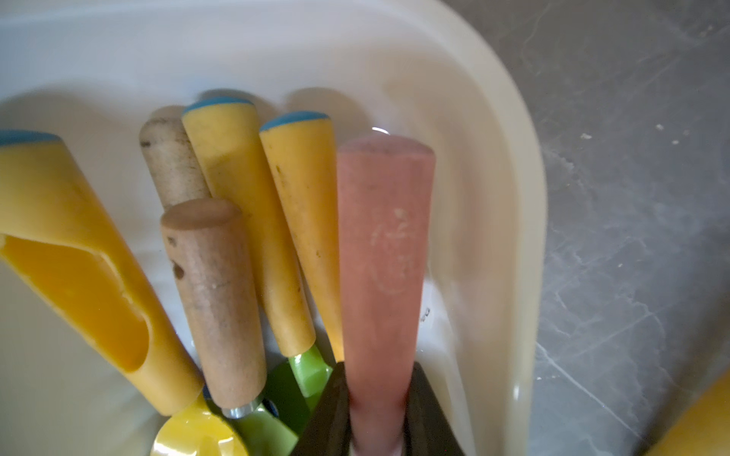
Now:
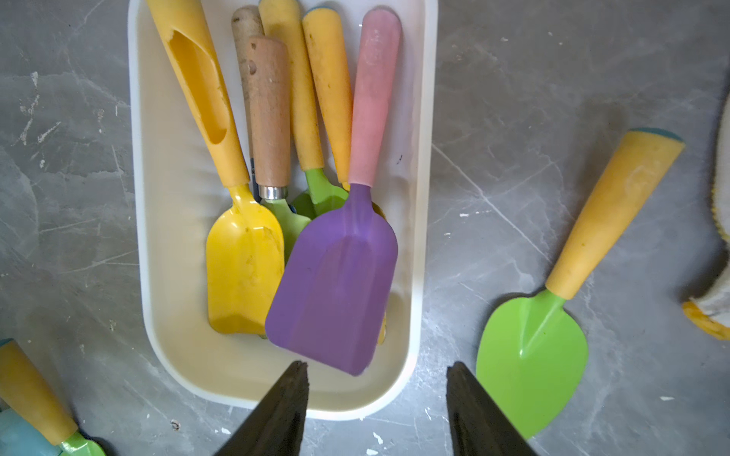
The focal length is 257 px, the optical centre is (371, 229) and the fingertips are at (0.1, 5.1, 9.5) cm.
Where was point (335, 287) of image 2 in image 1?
out of view
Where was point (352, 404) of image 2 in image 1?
out of view
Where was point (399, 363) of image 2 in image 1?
out of view
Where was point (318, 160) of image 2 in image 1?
[304, 341]
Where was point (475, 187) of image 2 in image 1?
[537, 347]
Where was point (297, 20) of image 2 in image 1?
[253, 139]
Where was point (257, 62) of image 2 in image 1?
[184, 265]
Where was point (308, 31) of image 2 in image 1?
[274, 160]
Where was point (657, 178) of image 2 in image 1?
out of view
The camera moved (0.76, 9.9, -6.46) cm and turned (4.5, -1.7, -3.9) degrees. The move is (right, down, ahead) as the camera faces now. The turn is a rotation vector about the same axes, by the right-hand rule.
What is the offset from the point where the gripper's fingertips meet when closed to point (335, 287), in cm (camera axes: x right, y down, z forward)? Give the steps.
In image 1: out of view, so can't triangulate
Depth by eye ≈ 15.9 cm
Right of the camera ≈ -2.3 cm
Down from the camera ≈ 3.4 cm
From the fingertips = (right, down, depth) - fingertips = (-2.3, 3.4, 15.9) - (0.1, 5.1, 9.5) = (-2.4, -1.7, 6.4) cm
If I closed now, would that point be between the fingertips? no
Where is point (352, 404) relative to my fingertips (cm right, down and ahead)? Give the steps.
In image 1: out of view, so can't triangulate
Depth by eye ≈ 14.5 cm
Right of the camera ≈ -1.1 cm
Down from the camera ≈ 9.2 cm
From the fingertips = (right, down, depth) - fingertips = (-1.1, 9.2, 14.5) - (0.1, 5.1, 9.5) = (-1.2, 4.1, 5.0) cm
If I closed now, would that point be between the fingertips? no
